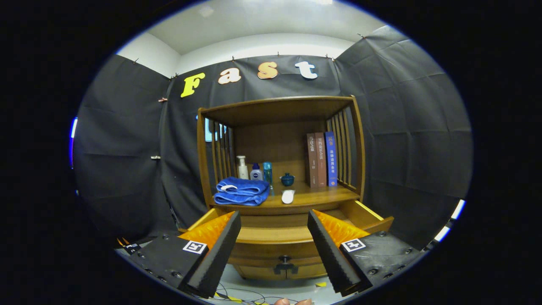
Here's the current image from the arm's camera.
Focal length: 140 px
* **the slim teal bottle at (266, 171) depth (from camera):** 62.6 centimeters.
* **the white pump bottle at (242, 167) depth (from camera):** 64.1 centimeters.
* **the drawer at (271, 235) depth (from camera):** 38.2 centimeters.
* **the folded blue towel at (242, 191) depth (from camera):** 45.2 centimeters.
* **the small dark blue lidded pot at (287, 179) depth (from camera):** 63.2 centimeters.
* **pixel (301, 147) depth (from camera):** 74.1 centimeters.
